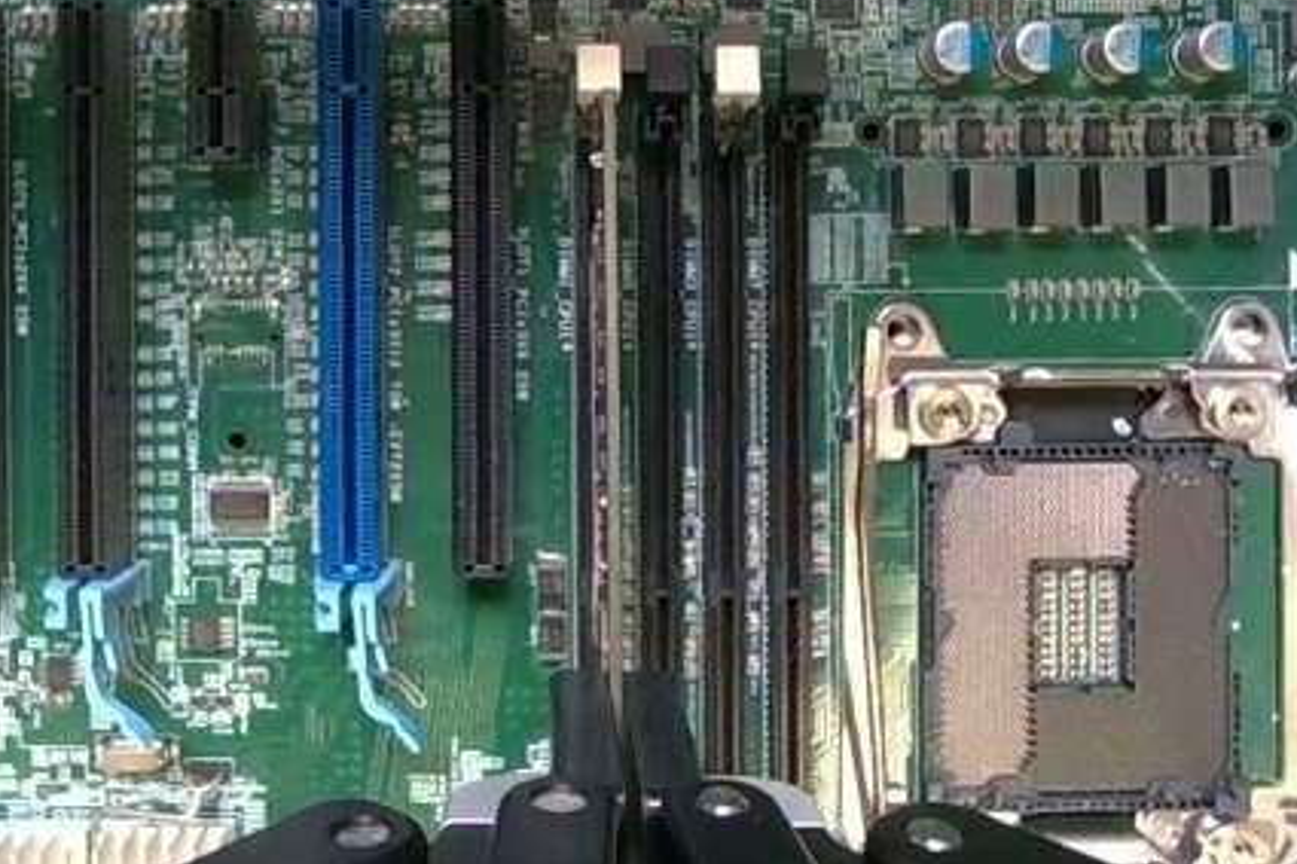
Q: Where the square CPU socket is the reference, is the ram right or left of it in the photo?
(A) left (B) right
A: A
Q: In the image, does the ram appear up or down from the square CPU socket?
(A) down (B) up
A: B
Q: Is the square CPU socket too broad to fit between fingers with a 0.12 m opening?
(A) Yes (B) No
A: B
